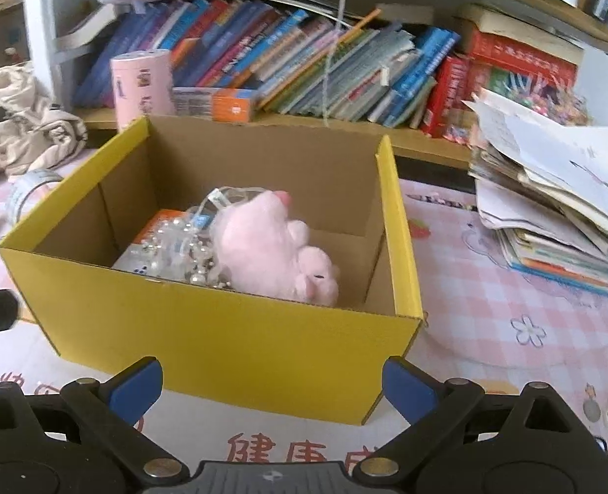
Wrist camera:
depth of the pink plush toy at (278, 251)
27.1 cm
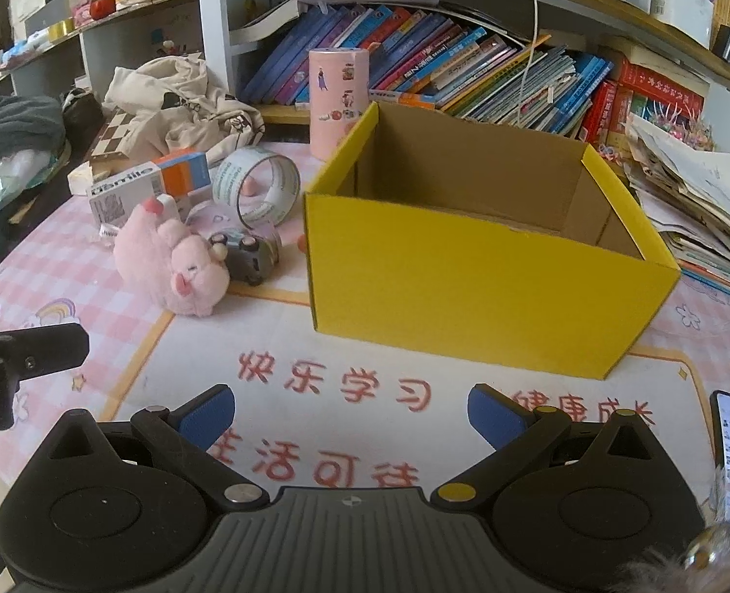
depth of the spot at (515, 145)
33.9 cm
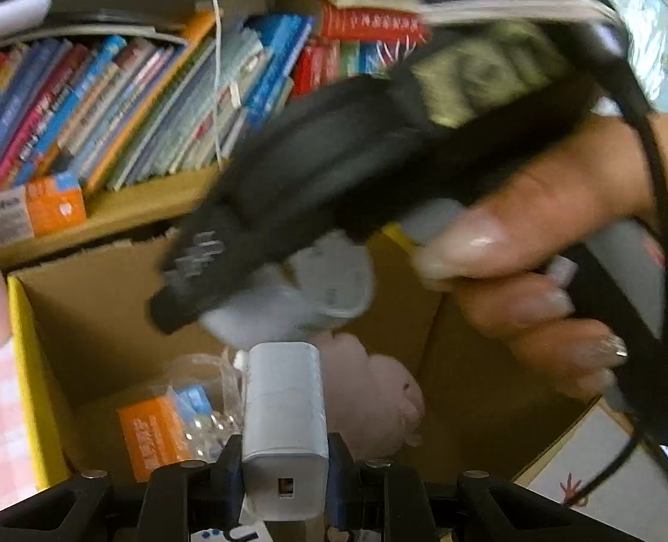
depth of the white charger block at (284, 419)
12.2 cm
